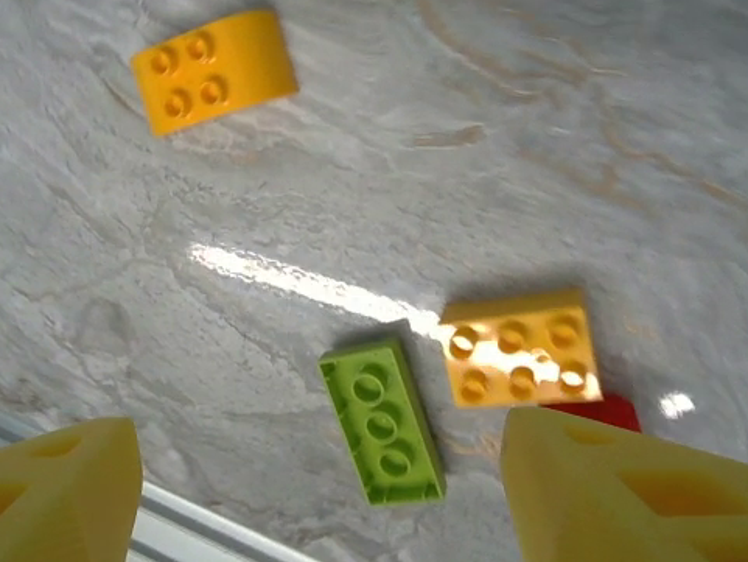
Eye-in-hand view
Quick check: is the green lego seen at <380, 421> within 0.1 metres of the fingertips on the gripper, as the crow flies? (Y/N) N
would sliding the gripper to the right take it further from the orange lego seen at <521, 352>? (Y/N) N
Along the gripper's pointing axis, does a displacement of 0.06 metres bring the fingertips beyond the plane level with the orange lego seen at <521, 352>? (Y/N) N
